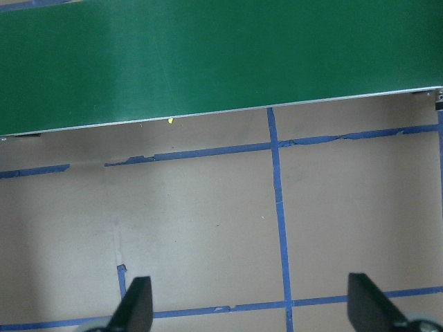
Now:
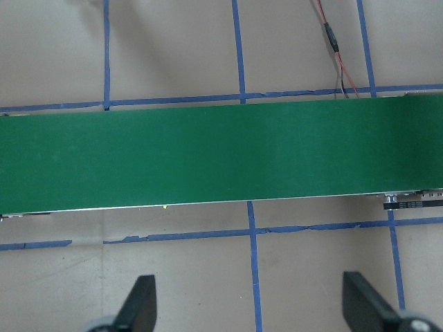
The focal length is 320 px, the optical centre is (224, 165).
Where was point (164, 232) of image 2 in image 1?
[172, 150]
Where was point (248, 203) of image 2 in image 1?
[269, 110]
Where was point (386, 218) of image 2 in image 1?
[436, 122]
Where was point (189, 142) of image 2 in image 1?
[192, 35]
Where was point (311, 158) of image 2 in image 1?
[349, 47]
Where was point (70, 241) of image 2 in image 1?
[68, 166]
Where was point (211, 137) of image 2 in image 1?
[220, 26]
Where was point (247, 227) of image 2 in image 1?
[268, 140]
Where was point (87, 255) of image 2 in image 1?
[89, 180]
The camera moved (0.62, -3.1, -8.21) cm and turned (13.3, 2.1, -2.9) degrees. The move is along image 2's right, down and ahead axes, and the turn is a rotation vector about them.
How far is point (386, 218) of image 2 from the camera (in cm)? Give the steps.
Same point in image 1: (436, 122)
Lens distortion: small
With the camera's turn undone = (436, 122) rotated by (-13.3, -2.1, 2.9) degrees = (419, 207)
Parallax in x = 419 - 386 = 33 px
Pixels from centre = 419 - 224 = 195 px
Depth = (focal length × move right - pixels from centre × move ahead) / parallax = (320 × 0.62 - 195 × (-8.21)) / 33 = (198.4 - (-1600.95)) / 33 = 1799.35 / 33 = 54.5 cm
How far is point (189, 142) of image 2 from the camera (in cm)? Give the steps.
Same point in image 1: (192, 35)
Lens distortion: small
With the camera's turn undone = (192, 35) rotated by (-13.3, -2.1, 2.9) degrees = (187, 113)
Parallax in y = 113 - 142 = -29 px
Pixels from centre = 113 - 165 = -52 px
Depth = (focal length × move down - pixels from centre × move ahead) / parallax = (320 × (-3.1) - (-52) × (-8.21)) / (-29) = (-992 - 426.92) / (-29) = -1418.92 / (-29) = 48.9 cm
